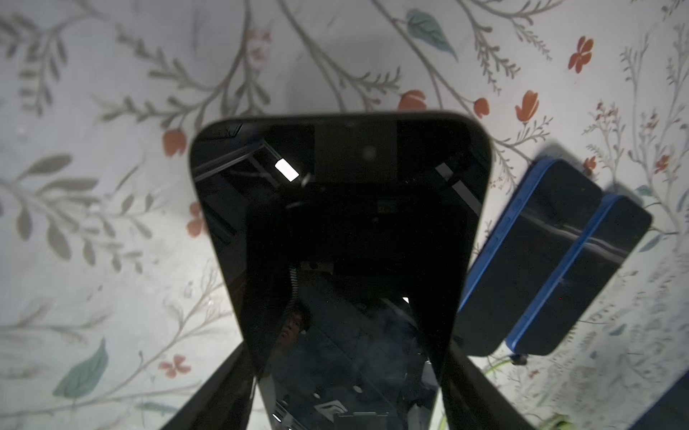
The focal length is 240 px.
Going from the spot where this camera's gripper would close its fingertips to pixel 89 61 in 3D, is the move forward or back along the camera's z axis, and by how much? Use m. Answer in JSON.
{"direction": "back", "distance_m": 0.019}

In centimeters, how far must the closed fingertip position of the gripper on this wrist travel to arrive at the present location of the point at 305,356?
1.7

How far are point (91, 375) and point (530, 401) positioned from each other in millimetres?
397

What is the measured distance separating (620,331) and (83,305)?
492 millimetres

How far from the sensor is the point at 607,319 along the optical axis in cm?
26.8

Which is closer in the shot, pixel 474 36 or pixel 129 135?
pixel 129 135

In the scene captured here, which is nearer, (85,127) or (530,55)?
(85,127)

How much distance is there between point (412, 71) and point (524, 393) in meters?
0.340

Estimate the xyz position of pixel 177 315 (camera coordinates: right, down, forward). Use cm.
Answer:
(-7.8, 4.4, 11.3)

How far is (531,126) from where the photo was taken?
0.459 ft

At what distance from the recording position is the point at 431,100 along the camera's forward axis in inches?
4.56

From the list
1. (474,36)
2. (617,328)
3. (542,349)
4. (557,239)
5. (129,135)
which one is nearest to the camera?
(129,135)

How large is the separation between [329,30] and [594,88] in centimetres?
16.4

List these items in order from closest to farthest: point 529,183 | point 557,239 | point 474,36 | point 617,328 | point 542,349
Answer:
point 474,36, point 529,183, point 557,239, point 542,349, point 617,328

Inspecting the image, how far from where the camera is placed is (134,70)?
8.0 cm

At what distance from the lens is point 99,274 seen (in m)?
0.097

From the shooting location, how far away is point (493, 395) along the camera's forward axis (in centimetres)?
6.7

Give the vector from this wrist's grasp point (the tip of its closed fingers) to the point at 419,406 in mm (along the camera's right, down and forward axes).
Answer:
(31, 24, 5)

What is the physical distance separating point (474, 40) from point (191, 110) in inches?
4.93

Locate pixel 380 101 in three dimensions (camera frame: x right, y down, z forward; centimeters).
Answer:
(1.6, -4.8, 10.9)

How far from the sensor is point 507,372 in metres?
0.238

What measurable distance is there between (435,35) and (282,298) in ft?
0.389

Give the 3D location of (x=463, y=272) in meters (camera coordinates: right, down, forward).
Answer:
(0.033, 0.015, 0.066)

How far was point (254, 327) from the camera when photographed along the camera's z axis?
78 millimetres

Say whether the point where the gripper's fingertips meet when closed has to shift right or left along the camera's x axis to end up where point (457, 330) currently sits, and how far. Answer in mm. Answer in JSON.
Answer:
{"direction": "right", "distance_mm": 83}

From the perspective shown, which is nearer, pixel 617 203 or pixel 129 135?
pixel 129 135

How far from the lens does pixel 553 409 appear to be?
313mm
